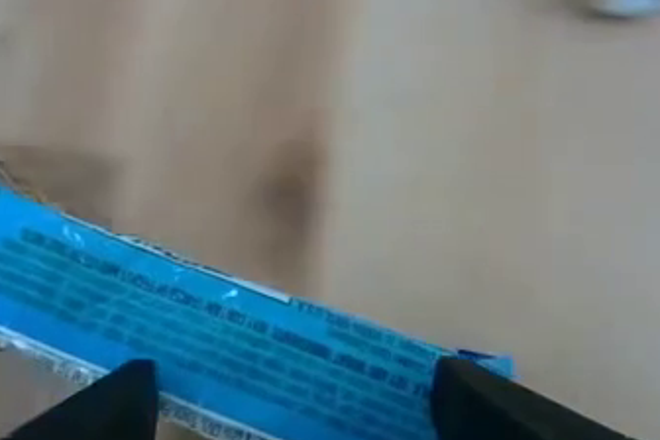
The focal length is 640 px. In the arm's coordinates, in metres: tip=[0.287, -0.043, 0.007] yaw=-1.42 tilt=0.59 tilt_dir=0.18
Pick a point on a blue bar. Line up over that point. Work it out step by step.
Blue bar: at (201, 356)
Spot straight below the gripper: (301, 391)
Error right in the image ~ -0.017 m
Error up in the image ~ 0.007 m
Image right, in the arm's axes = (cos(yaw), sin(yaw)) = (cos(-1.42), sin(-1.42)) = (0.150, -0.989)
Image up, in the arm's axes = (-sin(yaw), cos(yaw)) = (0.989, 0.150)
Move = error right * image right + error up * image up = -0.017 * (0.150, -0.989) + 0.007 * (0.989, 0.150) = (0.004, 0.018) m
New position = tip + move = (0.287, -0.043) + (0.004, 0.018) = (0.291, -0.025) m
Length of the move = sqrt(0.004**2 + 0.018**2) = 0.018 m
Lined up before the move (within 0.02 m)? 0.018 < 0.02, so yes
